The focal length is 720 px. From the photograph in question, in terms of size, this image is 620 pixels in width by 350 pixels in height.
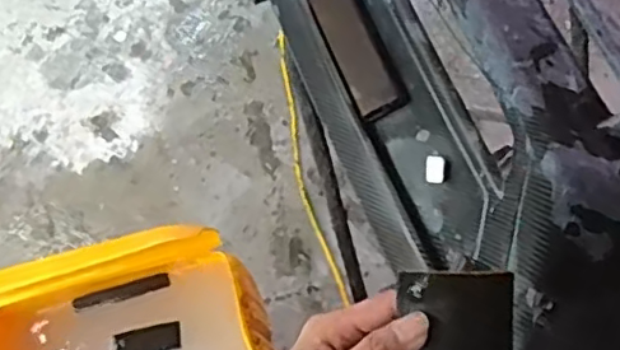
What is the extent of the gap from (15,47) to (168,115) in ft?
1.461

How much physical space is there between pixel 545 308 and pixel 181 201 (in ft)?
3.584

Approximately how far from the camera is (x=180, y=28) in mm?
1788

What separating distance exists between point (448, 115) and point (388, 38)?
0.352ft

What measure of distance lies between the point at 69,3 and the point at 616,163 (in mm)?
1538

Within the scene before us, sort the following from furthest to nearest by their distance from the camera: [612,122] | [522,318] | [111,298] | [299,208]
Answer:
[299,208] → [111,298] → [612,122] → [522,318]

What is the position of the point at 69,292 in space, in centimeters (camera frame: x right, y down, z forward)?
(-34.2, 16.7, 105.4)

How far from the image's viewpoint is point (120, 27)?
1.800 metres

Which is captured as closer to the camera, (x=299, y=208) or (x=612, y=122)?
(x=612, y=122)

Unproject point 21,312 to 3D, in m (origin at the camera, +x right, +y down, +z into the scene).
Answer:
(-0.401, 0.191, 1.033)

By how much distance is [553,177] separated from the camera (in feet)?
2.070

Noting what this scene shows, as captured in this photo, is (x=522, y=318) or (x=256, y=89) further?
(x=256, y=89)

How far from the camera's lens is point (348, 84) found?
2.387 ft

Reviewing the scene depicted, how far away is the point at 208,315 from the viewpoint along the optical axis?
1.033m

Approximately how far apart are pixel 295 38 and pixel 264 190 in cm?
84.4

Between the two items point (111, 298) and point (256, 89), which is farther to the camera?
point (256, 89)

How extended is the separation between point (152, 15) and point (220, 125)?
1.179ft

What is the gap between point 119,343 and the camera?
1.040 m

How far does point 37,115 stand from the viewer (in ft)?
5.656

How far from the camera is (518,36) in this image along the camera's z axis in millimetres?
689

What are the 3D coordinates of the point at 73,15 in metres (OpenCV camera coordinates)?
(-0.589, -0.398, 1.831)

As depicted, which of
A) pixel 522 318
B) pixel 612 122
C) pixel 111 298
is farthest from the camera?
pixel 111 298

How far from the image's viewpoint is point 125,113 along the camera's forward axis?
5.595 ft
